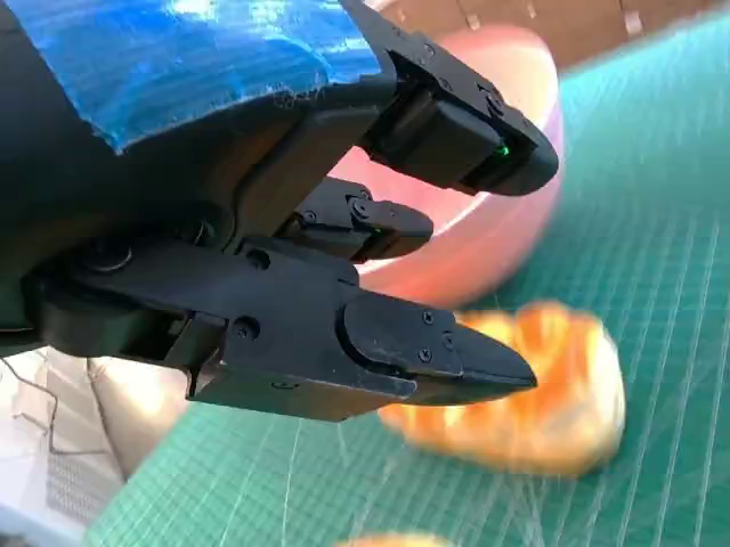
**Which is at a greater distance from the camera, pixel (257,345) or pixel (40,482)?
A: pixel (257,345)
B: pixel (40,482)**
B

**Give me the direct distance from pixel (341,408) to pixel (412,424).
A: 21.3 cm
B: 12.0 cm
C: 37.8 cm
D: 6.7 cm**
B

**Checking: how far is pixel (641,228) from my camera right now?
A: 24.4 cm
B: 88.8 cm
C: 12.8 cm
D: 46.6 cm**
A

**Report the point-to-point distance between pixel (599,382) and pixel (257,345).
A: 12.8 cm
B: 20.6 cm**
A

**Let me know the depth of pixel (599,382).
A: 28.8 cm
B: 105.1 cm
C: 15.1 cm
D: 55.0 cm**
C

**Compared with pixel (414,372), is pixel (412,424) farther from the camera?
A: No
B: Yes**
B

